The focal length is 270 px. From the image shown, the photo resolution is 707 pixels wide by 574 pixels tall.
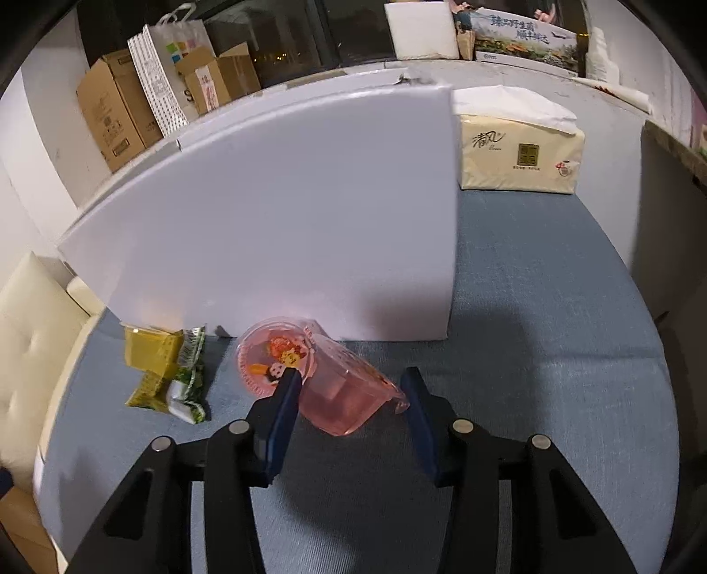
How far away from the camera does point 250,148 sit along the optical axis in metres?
0.067

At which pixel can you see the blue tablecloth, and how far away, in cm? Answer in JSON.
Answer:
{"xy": [552, 353], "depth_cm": 11.5}

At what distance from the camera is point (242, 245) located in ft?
0.327

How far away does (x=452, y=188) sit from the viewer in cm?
7.2

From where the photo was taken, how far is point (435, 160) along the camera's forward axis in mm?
65

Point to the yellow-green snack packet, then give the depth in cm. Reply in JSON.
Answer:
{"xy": [165, 375], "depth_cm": 12.3}

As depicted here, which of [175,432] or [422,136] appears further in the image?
[175,432]

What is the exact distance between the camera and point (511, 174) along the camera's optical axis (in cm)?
19.7

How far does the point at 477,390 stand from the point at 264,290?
112mm

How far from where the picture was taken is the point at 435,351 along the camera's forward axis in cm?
13.4

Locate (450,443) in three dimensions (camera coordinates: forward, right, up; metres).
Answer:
(0.069, 0.030, -0.041)

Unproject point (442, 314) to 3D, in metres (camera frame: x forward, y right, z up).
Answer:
(0.120, 0.043, -0.004)

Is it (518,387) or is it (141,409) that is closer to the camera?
(518,387)

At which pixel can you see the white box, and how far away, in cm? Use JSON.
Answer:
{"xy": [283, 212], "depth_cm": 8.6}

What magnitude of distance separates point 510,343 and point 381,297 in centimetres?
7.6

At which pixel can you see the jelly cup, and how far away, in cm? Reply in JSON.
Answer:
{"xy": [329, 384], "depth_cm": 10.3}

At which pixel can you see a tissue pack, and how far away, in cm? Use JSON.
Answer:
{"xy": [519, 149], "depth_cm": 17.5}

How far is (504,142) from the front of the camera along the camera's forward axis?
0.174 meters

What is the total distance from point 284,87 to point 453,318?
0.373m

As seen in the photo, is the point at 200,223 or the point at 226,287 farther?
the point at 226,287

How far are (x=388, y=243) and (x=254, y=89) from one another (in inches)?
35.44

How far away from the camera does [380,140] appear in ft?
0.206
